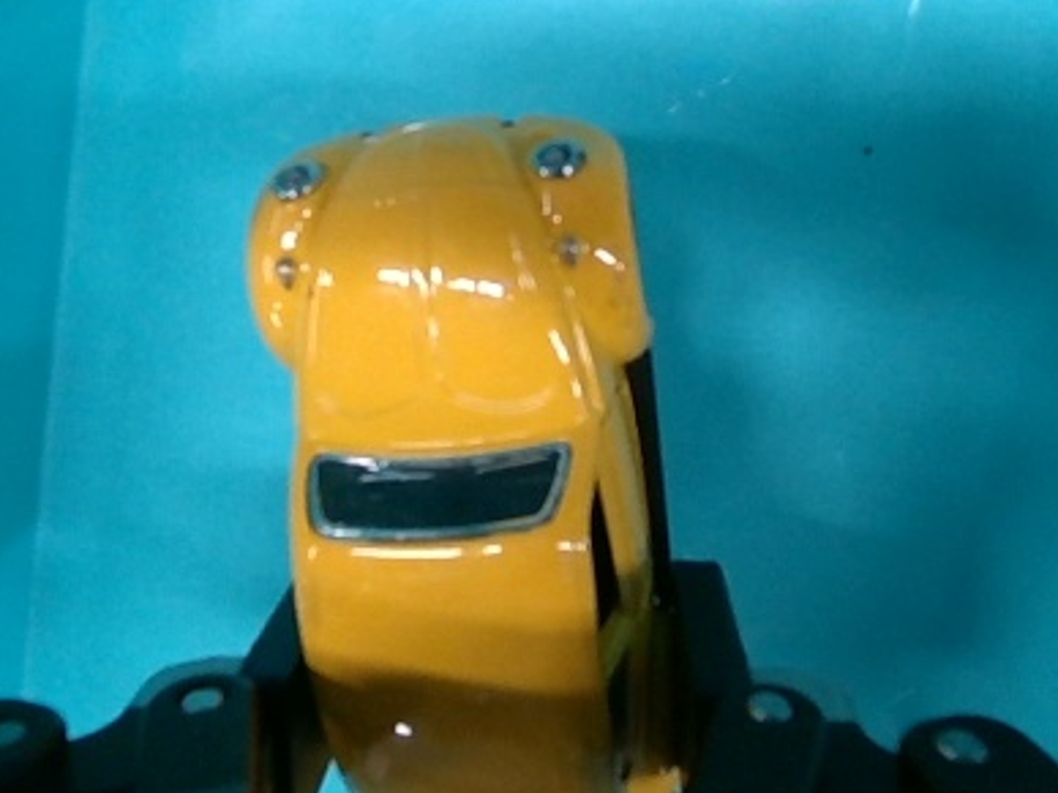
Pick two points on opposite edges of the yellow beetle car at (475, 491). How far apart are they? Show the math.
Actual size ≈ 4.2 cm
Opposite edges: (289, 519), (645, 467)
Size in pixels = sqrt((645 - 289)^2 + (519 - 467)^2) = 360 px
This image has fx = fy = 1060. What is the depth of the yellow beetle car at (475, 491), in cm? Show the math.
Distance = focal length * actual size / size in pixels = 1060 * 4.2 / 360 = 12.4 cm
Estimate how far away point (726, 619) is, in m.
0.139
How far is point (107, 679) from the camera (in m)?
0.216
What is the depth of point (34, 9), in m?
0.172
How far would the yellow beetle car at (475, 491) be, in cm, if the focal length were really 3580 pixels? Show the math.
Distance = focal length * actual size / size in pixels = 3580 * 4.2 / 360 = 41.8 cm
